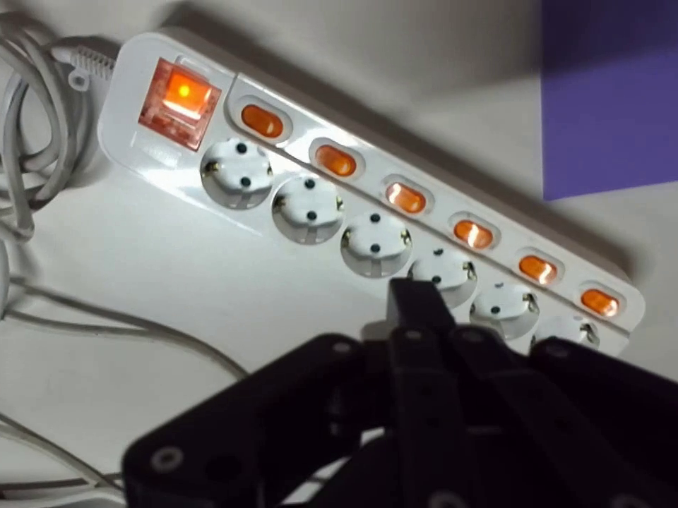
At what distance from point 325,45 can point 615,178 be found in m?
0.18

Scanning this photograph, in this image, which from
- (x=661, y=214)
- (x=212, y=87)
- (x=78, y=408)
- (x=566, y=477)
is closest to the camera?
(x=566, y=477)

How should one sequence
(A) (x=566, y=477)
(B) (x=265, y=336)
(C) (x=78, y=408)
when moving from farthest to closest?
(C) (x=78, y=408), (B) (x=265, y=336), (A) (x=566, y=477)

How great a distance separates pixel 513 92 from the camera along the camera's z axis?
28.2 cm

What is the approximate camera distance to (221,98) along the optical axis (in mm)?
253

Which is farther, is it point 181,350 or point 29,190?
point 181,350

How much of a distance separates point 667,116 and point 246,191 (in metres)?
0.23

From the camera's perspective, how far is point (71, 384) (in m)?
0.39

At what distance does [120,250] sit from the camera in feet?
1.10

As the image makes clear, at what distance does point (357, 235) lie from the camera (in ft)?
0.96

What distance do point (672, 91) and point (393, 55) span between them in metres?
0.15

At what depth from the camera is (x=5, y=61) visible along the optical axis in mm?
259

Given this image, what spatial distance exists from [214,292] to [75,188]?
108 millimetres

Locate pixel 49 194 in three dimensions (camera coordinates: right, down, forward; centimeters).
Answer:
(-16.9, -3.5, 29.7)

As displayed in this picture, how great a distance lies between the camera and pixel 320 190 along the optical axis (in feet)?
0.90

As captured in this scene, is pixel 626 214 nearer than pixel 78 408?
Yes

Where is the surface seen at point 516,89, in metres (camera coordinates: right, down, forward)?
(0.095, -0.088, 0.282)

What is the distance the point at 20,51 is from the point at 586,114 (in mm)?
302

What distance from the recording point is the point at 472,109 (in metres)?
0.29

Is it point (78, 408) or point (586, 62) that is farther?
point (78, 408)

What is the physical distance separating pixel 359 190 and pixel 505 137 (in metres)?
0.09

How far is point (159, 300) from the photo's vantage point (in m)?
0.35

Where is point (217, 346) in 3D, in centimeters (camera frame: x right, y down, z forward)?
(-8.7, 6.6, 36.9)
